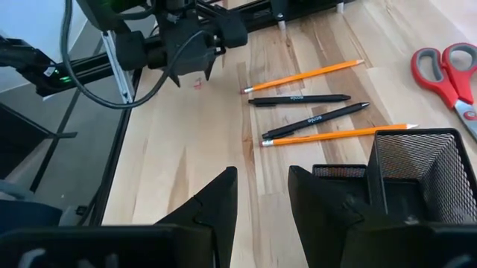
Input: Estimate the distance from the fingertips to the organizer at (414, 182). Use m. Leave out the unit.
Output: 0.220
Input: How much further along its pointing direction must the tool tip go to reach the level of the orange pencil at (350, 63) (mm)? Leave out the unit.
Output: 278
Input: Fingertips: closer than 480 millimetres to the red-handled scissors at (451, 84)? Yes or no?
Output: yes
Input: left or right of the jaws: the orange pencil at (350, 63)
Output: right
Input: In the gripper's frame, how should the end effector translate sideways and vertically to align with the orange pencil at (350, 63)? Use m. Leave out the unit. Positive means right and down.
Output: 0.149, -0.029
